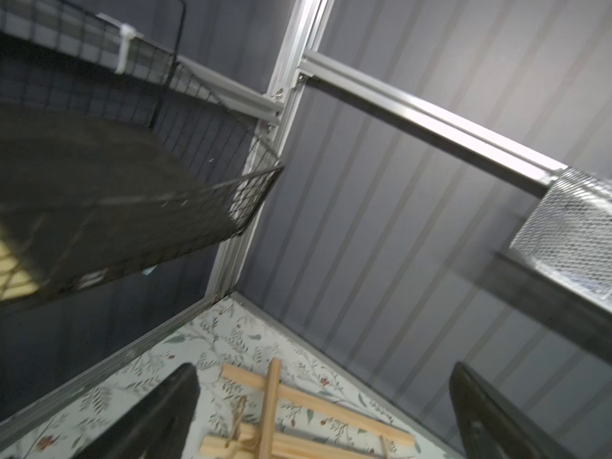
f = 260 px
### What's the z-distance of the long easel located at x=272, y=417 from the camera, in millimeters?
342 mm

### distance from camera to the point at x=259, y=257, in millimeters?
583 mm

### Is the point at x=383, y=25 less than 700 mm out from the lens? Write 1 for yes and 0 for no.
1

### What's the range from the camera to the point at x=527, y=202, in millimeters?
360 mm

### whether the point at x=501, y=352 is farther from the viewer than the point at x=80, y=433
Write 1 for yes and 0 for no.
1

